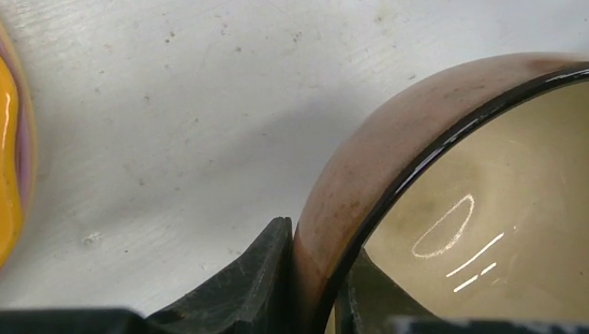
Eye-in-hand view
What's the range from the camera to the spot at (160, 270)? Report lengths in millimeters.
240 mm

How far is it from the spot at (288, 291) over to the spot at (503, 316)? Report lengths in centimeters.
9.6 cm

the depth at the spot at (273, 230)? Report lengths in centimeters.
13.0 cm

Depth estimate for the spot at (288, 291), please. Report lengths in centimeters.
11.3 cm

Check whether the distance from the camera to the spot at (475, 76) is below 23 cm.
yes

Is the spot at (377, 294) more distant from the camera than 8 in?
no

